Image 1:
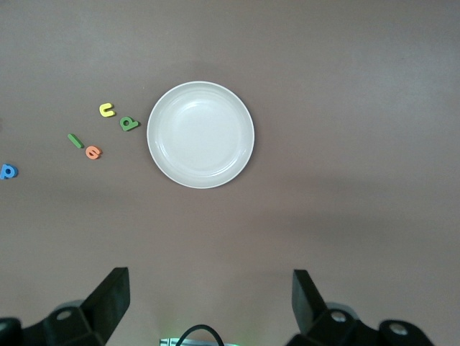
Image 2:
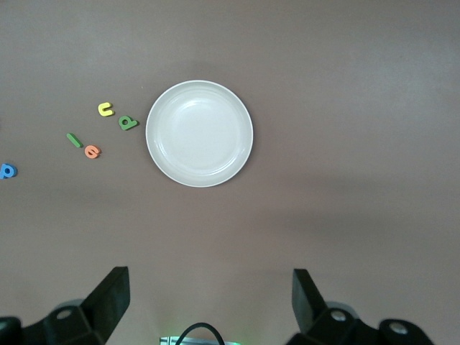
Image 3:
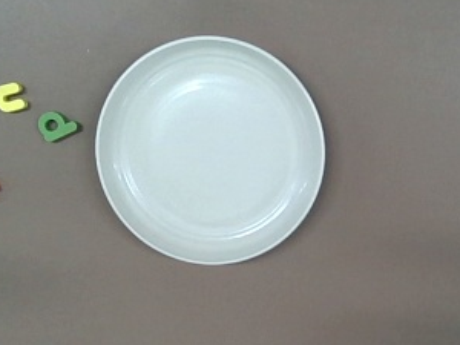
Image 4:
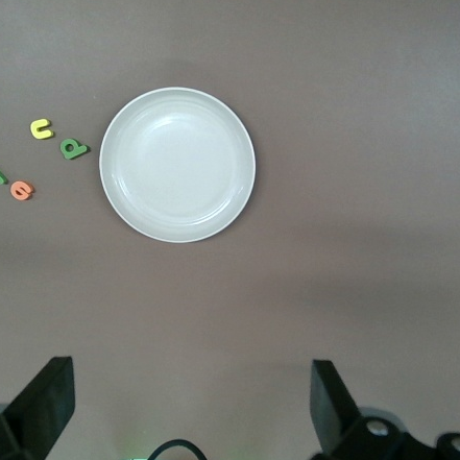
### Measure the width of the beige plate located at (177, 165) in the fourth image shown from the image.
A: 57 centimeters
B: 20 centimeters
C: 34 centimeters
B

